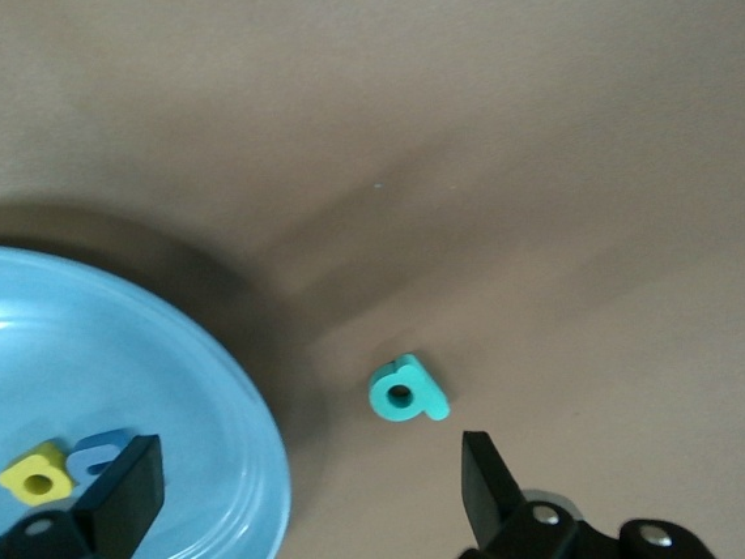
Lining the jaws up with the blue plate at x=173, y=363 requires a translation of six centimetres left and two centimetres up.
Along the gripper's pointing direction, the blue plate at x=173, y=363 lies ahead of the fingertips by three centimetres.
